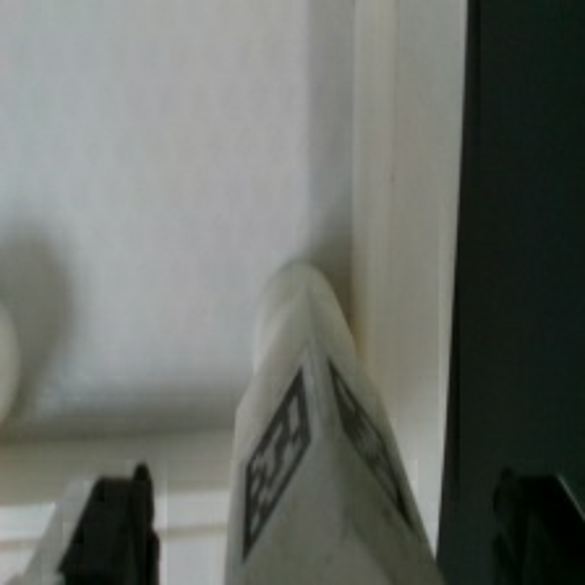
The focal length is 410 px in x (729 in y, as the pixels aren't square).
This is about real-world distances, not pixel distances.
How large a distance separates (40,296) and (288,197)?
0.088 meters

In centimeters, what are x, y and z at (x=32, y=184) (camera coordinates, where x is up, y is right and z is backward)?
(1.9, -8.8, -13.8)

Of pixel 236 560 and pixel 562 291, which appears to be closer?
pixel 236 560

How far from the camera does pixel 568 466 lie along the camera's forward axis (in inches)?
6.89

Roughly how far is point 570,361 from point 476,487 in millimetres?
47

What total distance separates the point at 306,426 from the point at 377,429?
1.03 inches

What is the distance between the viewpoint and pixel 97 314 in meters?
0.146

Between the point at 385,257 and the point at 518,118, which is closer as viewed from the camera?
the point at 385,257

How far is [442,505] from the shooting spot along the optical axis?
0.172m

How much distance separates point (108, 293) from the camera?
145 mm

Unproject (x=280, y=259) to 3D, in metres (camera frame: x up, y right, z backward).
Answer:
(0.006, -0.006, -0.149)

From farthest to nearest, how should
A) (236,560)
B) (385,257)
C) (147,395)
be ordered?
(147,395), (385,257), (236,560)

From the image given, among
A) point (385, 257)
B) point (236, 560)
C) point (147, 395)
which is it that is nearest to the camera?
point (236, 560)

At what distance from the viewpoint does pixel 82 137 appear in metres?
0.137

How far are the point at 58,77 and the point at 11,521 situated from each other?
0.262 feet

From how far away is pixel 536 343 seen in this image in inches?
6.52

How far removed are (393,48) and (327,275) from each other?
0.171ft

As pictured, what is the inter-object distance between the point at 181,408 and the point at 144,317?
23 millimetres

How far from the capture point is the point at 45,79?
134mm

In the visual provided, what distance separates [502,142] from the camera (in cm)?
15.3

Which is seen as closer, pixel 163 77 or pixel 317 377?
pixel 317 377

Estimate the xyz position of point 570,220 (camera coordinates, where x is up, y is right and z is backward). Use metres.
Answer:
(0.015, 0.106, -0.160)

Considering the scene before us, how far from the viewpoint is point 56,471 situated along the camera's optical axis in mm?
140
